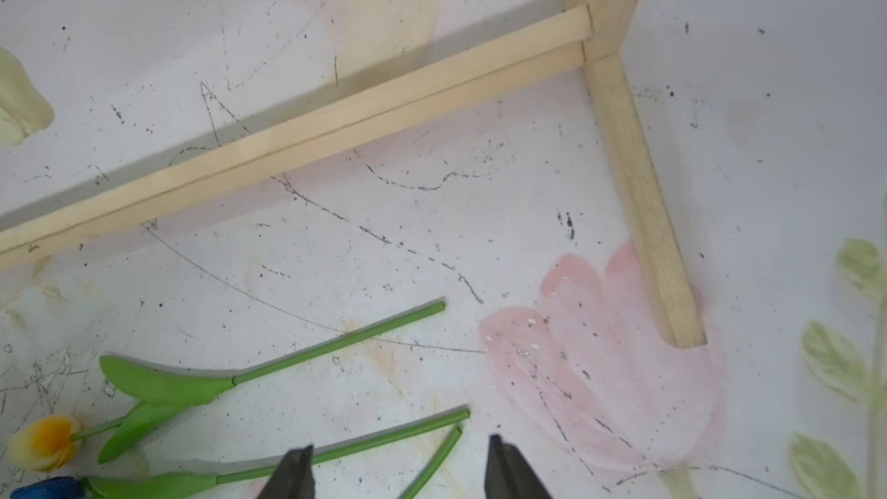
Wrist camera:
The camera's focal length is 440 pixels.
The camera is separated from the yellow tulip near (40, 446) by 289 millimetres.
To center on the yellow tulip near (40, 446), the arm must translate left.
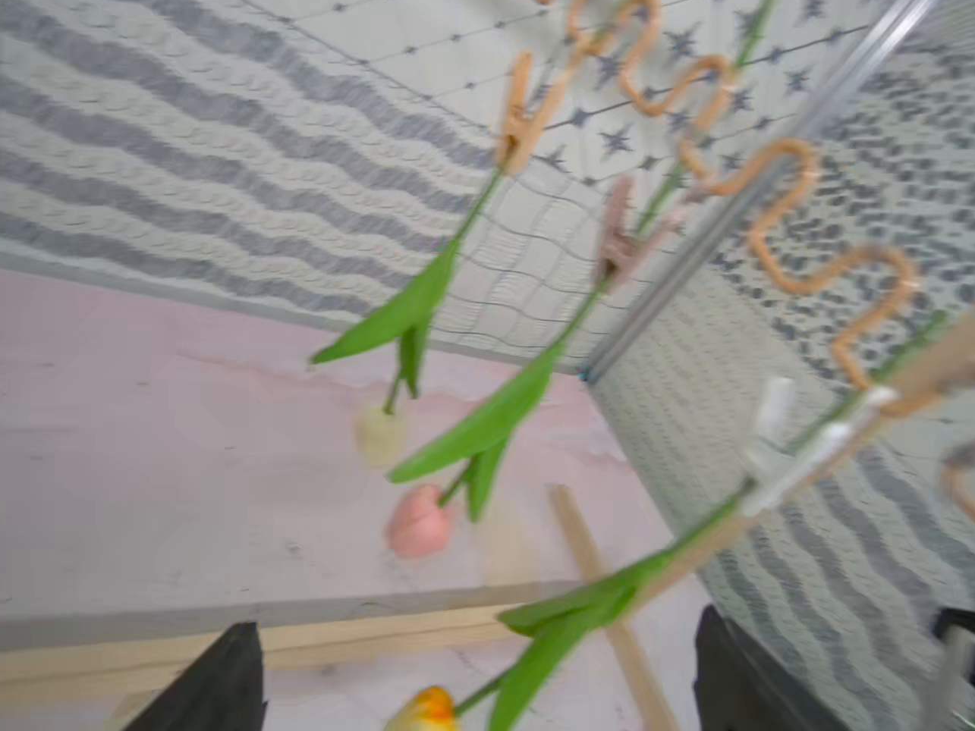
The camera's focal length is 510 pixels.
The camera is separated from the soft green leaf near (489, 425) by 206 millimetres.
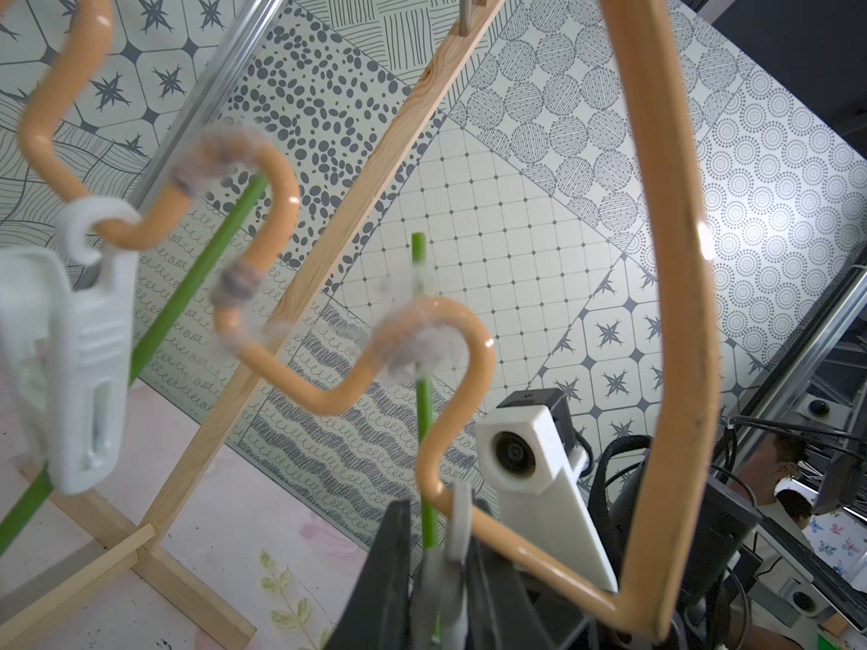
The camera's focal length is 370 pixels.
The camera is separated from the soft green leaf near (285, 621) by 400 millimetres.
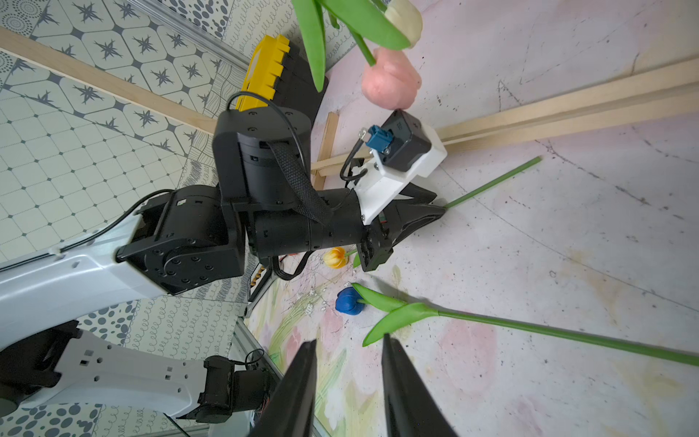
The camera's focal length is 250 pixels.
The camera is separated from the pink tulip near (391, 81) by 197 millimetres.
